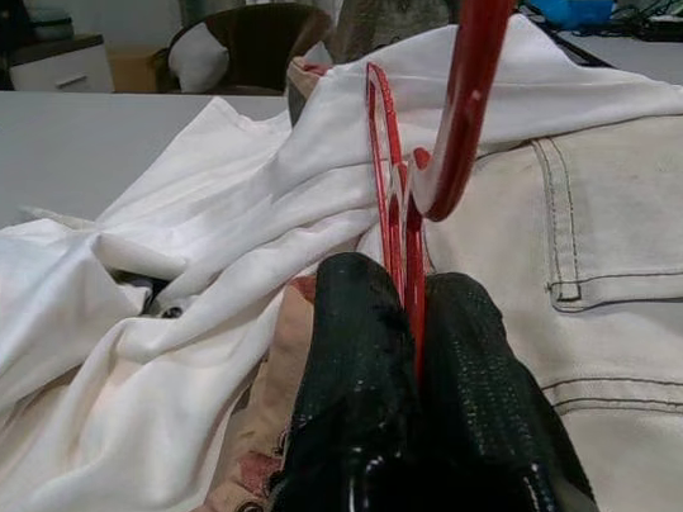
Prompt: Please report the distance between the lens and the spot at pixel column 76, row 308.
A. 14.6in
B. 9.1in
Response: B. 9.1in

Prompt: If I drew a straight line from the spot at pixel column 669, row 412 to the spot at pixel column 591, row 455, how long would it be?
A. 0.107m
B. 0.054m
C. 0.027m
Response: C. 0.027m

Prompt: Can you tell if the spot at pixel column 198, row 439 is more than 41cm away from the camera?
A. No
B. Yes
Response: A. No

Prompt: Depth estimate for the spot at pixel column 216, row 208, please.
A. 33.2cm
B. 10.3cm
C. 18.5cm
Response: A. 33.2cm

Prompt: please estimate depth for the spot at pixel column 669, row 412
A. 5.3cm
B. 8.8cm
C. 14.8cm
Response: C. 14.8cm

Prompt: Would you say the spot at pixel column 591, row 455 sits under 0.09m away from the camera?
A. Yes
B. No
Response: B. No

